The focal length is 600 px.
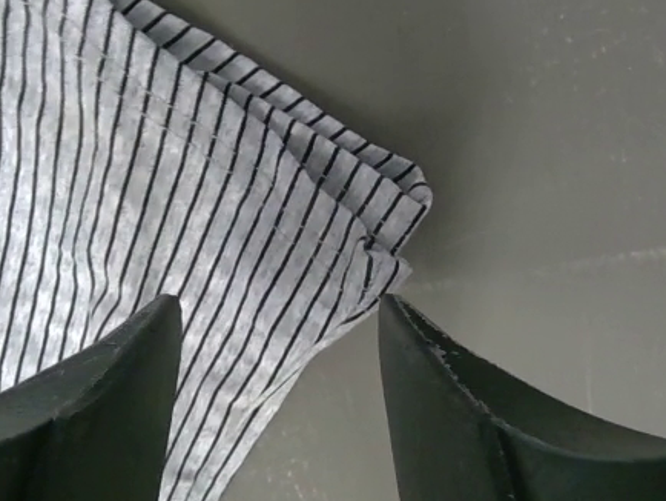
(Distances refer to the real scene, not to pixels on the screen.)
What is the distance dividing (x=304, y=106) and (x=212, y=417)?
0.106 metres

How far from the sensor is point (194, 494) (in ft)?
0.686

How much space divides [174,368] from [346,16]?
0.089 metres

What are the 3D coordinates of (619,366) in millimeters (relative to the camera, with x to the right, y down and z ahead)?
(76, 31, 166)

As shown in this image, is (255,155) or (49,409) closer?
(49,409)

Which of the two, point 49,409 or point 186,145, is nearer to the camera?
point 49,409

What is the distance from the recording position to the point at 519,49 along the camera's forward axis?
13.3cm

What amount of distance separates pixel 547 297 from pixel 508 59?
62mm

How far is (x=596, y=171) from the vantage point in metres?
0.142

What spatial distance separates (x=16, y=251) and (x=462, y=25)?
0.147m

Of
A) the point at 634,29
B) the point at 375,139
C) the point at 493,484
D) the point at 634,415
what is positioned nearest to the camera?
the point at 493,484

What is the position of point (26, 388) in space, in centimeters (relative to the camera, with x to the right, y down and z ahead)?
(-4.5, 2.0, 8.7)

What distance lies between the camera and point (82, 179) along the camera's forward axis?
0.545ft

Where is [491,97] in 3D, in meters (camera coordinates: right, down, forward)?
(0.036, -0.035, 0.139)

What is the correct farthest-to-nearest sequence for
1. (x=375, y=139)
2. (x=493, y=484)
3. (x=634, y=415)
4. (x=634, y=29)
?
(x=634, y=415) → (x=375, y=139) → (x=634, y=29) → (x=493, y=484)

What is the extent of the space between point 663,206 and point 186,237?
4.75 inches

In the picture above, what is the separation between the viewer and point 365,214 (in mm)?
157

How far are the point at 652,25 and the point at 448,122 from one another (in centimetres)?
4.6

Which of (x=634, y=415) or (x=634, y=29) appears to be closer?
(x=634, y=29)

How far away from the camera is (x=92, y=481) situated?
0.256 feet

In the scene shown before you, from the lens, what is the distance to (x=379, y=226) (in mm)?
157

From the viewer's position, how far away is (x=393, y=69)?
0.140 meters

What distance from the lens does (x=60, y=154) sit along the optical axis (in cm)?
16.5
